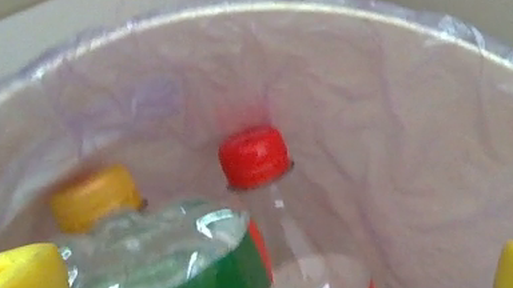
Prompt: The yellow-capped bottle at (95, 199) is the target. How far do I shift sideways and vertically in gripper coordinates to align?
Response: left: 7 centimeters, then down: 5 centimeters

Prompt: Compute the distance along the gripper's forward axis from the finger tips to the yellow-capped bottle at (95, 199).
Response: 8 centimeters

